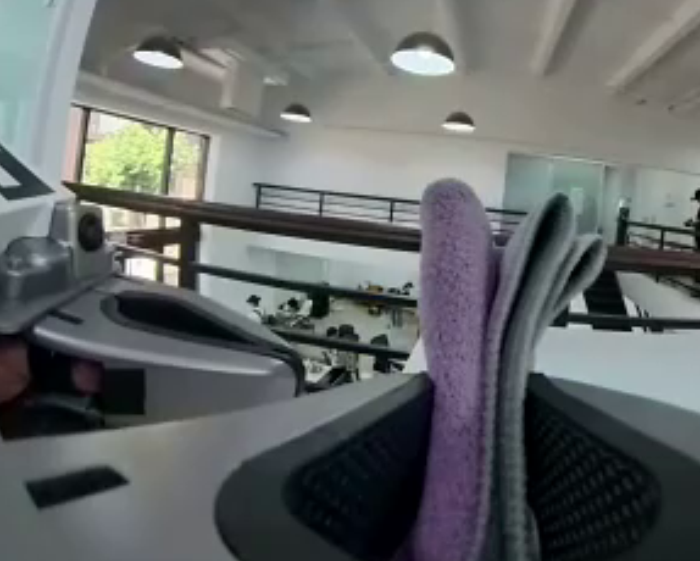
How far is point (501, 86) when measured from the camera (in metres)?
5.440

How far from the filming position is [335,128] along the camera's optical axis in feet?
21.769

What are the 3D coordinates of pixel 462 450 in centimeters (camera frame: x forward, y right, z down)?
(10.3, 2.9, 5.0)

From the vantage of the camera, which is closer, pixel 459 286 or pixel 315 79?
pixel 459 286

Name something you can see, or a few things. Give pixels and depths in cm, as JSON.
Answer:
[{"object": "folded cloth", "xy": [467, 308], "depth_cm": 10.4}]

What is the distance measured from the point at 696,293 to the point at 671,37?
3.432 meters

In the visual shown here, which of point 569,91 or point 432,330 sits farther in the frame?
point 569,91

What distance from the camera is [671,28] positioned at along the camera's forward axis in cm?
261.2

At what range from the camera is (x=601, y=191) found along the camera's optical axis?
5339 millimetres

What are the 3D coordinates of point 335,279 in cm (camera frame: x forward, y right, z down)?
(747.1, -28.3, -2.2)

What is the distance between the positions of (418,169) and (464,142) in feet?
3.186

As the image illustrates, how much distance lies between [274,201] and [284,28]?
10.651 ft

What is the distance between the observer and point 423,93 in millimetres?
5962

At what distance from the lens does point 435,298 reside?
109 mm

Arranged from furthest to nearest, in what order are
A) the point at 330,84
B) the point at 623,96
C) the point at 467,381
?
the point at 330,84 → the point at 623,96 → the point at 467,381

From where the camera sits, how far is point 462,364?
0.102 m

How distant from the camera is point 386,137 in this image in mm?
6426

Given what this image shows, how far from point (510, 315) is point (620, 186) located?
7.076 m
